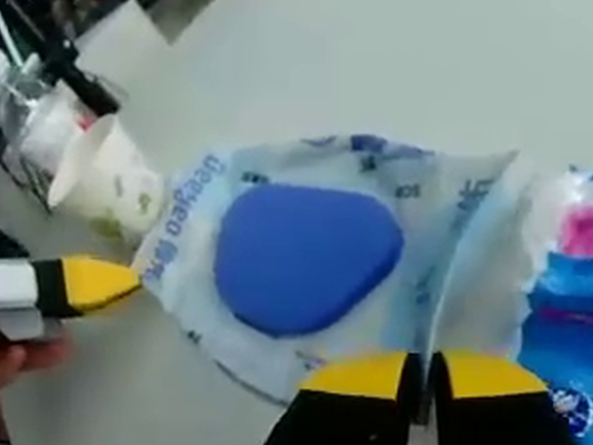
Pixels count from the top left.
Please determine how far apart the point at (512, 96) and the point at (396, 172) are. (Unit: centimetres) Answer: Approximately 7.1 centimetres.
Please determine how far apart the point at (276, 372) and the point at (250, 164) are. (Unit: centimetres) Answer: Approximately 13.1 centimetres.
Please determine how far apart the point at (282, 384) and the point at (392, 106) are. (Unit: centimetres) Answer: Approximately 15.9 centimetres.
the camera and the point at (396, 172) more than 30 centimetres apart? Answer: No.
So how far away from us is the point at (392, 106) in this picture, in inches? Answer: Approximately 9.0 inches.
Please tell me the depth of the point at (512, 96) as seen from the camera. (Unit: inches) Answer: Approximately 7.2 inches.
